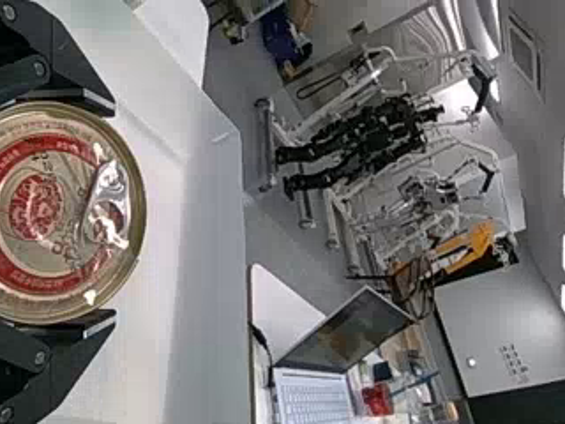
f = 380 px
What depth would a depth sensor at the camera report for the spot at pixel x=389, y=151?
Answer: Around 10.4 feet
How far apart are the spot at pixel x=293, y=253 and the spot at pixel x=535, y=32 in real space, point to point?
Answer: Around 12.5 feet
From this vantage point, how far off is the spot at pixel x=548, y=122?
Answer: Around 15.6 feet
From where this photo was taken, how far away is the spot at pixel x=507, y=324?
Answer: Around 24.0 feet
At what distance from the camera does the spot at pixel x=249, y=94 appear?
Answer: Around 11.7 feet
